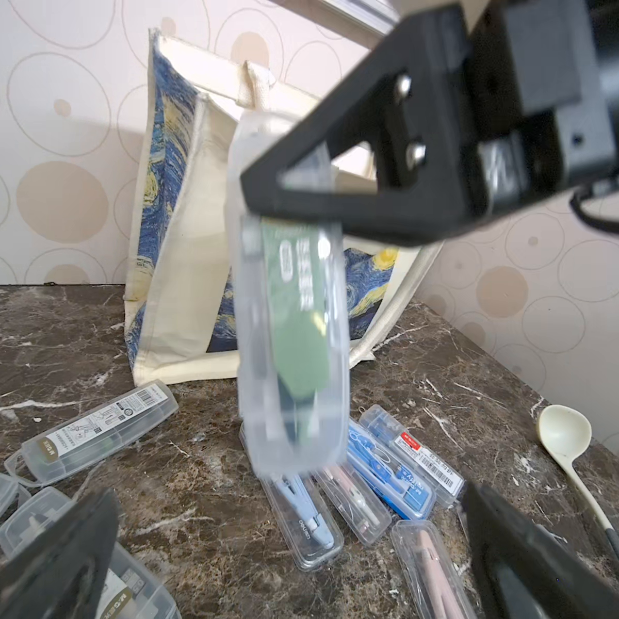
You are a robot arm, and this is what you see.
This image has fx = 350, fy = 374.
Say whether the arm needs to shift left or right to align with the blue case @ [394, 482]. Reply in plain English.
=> Compared with the jaws, the blue case is off to the right.
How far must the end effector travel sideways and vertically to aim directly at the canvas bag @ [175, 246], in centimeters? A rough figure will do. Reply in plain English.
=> Lining the jaws up with the canvas bag requires a translation of 9 cm left and 0 cm up.
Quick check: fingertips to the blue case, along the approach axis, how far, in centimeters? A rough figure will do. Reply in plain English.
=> For the fingertips to be even with the blue case, the arm must advance 18 cm.
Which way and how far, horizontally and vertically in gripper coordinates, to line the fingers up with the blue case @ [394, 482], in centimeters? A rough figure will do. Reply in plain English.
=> In the gripper's own frame, pointing the fingers straight at the blue case @ [394, 482] calls for a shift of 11 cm right and 23 cm down.
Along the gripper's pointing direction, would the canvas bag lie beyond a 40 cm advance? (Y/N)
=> N
